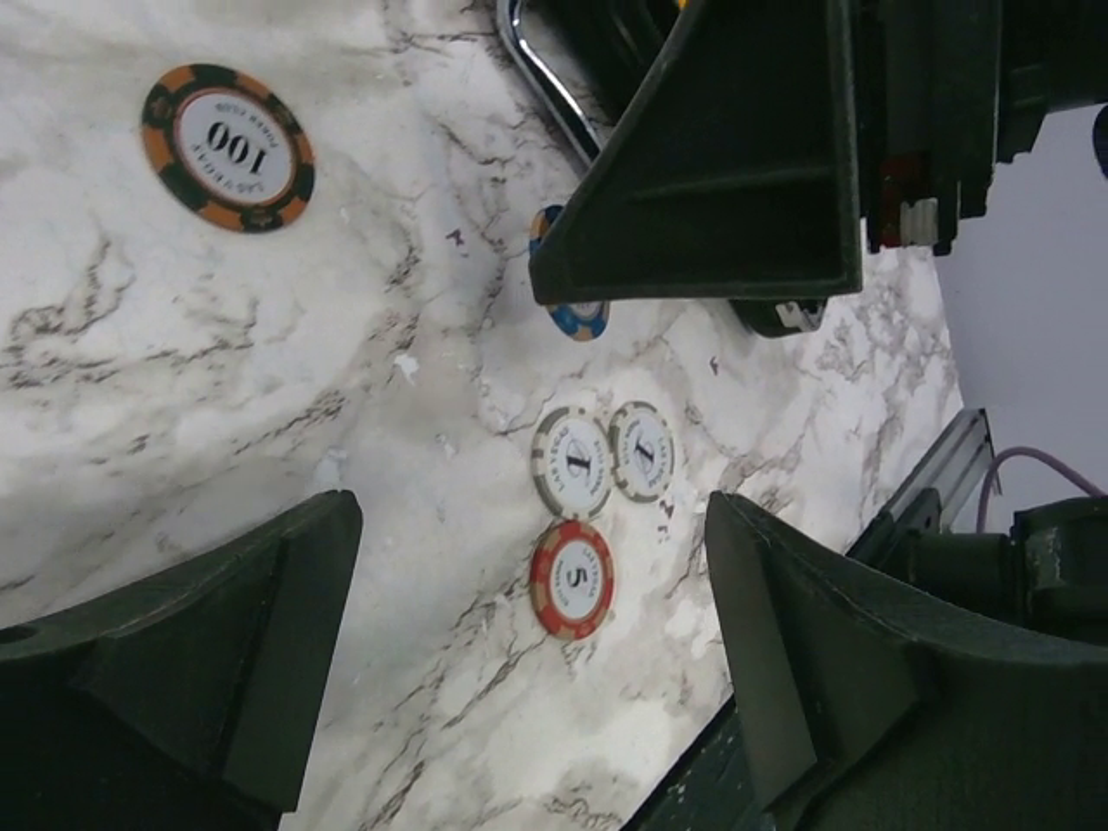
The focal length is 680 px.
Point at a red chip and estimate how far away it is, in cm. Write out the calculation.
Pixel: (572, 566)
Edge pixels: (572, 521), (572, 639)
Apparent span = 639 - 521 = 118 px
True span ≈ 3.9 cm
Distance = focal length × true span / apparent span = 680 × 3.9 / 118 = 22.5 cm
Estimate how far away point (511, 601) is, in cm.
21.4
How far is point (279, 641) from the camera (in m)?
0.108
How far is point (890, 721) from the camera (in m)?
0.068
